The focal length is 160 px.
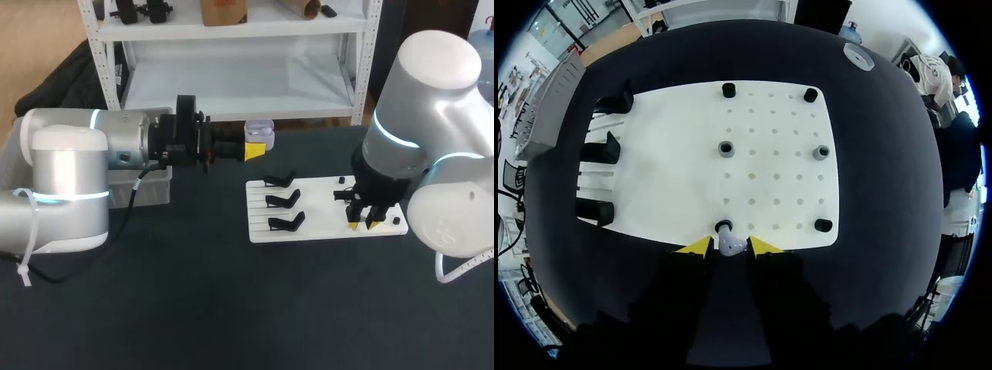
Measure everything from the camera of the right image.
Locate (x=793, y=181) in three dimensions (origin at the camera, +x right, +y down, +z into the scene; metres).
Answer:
(0.048, 0.001, 0.128)

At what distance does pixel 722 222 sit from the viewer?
11.8cm

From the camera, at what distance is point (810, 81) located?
0.15 meters

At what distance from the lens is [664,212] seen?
5.06 inches

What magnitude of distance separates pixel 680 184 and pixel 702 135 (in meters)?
0.05

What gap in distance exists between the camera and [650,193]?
13.1 centimetres

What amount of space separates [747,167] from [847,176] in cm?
9.9

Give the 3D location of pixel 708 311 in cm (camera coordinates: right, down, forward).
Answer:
(-2.6, 12.8, 11.8)

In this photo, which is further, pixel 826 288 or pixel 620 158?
pixel 620 158

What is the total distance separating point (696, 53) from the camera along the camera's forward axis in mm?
165

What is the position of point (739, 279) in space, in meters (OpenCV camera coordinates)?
(0.004, 0.086, 0.122)

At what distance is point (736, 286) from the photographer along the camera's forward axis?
0.12 meters

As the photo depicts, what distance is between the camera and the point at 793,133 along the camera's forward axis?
0.439 feet

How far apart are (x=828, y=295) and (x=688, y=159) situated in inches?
7.53

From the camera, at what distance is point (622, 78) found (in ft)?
0.55

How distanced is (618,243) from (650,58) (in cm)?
25.6

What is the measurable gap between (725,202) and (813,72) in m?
0.19

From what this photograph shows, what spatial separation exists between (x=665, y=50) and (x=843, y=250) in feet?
1.12

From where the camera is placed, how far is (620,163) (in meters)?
0.14
